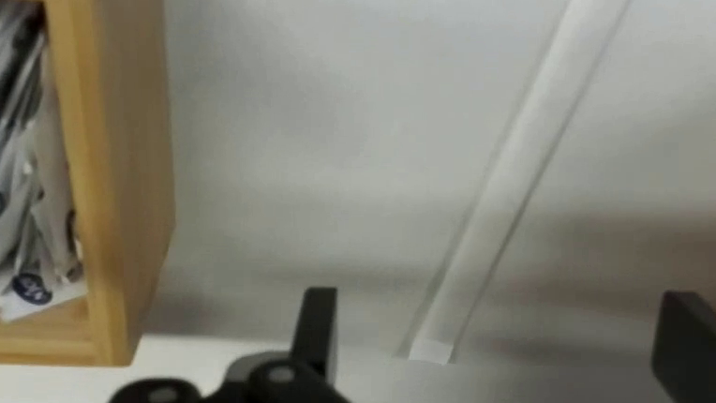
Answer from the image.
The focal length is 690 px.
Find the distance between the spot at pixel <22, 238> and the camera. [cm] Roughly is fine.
15 cm
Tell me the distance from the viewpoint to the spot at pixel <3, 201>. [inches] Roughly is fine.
6 in
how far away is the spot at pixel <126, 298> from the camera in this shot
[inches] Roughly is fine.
6 in
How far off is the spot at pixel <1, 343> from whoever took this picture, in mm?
149 mm
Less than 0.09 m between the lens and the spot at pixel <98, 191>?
nope
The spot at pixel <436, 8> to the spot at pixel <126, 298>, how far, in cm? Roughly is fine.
11 cm
